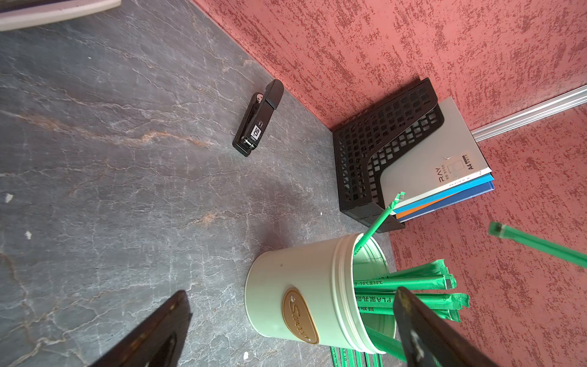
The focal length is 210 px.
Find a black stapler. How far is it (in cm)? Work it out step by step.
Location: (263, 103)
Edge pixels: (239, 151), (276, 79)
Apparent size = √((276 − 239)² + (151 − 79)²) = 81 px
Actual size ≈ 14.7 cm
Distance = focal length × actual size / apparent size = 210 × 14.7 / 81 = 38.1 cm
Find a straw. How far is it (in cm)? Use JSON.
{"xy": [378, 223], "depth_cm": 22.1}
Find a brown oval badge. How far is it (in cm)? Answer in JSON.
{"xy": [298, 320], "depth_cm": 21.2}
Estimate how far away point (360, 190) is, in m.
0.529
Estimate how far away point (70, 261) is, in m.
0.166
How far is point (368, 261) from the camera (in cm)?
26.6
